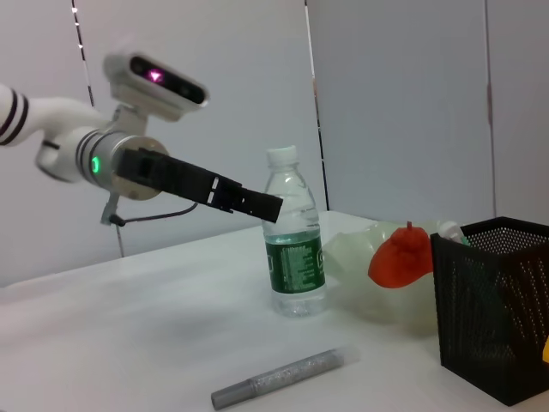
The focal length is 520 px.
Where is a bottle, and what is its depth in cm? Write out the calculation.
Position in the image: (292, 239)
Endpoints: (282, 149), (301, 316)
Size in pixels = sqrt((301 - 282)^2 + (316 - 149)^2) = 168 px
Actual size: about 17.6 cm
Distance from the camera = focal length * actual size / size in pixels = 520 * 17.6 / 168 = 54.5 cm
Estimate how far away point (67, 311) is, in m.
0.657
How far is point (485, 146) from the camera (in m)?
0.679
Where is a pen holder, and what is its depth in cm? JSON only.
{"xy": [492, 281], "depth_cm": 34.8}
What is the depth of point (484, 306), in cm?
36.1
